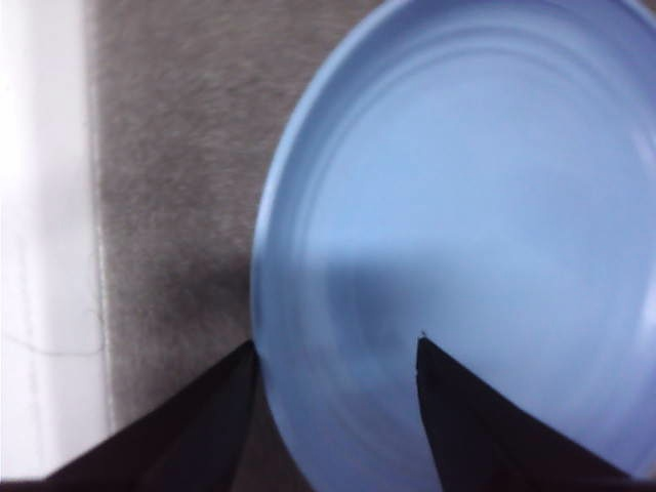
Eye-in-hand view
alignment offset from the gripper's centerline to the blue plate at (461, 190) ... 1.6 in right, 1.3 in up.
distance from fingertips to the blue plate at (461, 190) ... 2.8 in.
